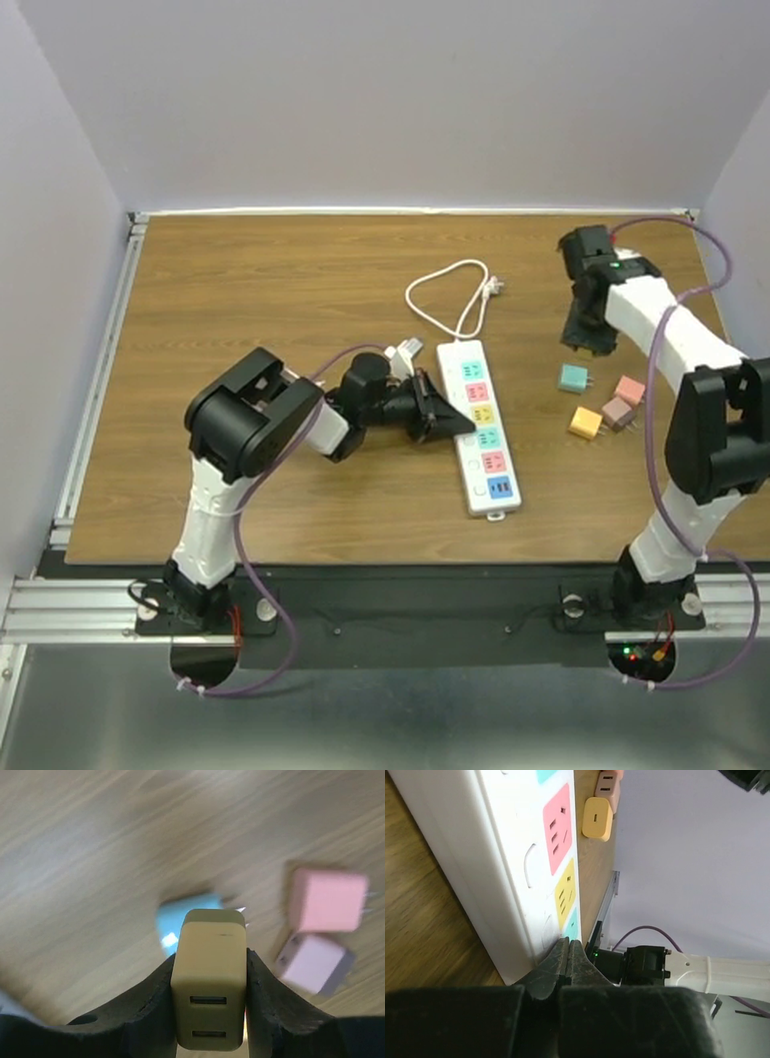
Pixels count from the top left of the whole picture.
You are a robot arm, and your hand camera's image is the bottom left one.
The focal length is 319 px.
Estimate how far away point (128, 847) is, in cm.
20.9
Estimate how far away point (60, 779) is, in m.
0.190
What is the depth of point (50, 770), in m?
0.187
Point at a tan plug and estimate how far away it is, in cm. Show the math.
Position in the image: (209, 937)
Opposite edges: (204, 1050), (212, 908)
Size in pixels = √((212 − 204)² + (1050 − 908)²) = 142 px
Physical size ≈ 5.6 cm
Distance from the camera = focal length × physical size ÷ size in pixels = 319 × 5.6 ÷ 142 = 12.6 cm
